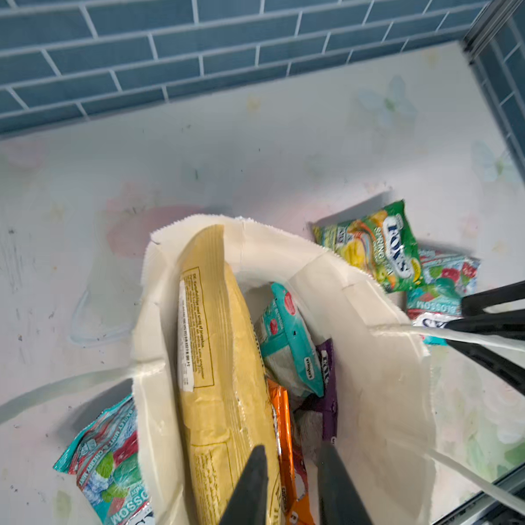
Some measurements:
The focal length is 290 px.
(1) Teleop check — nudging the hand 17 cm forward, would it still be short of the yellow chips bag at (228, 414)?
Solution: Nope.
(2) Teleop check — nudging the hand 9.3 cm forward, would it still be short of the teal packet at (283, 336)?
Solution: Yep.
(3) Teleop check — nudging the hand 10 cm forward, would it still be short of the purple packet at (315, 414)?
Solution: Yep.
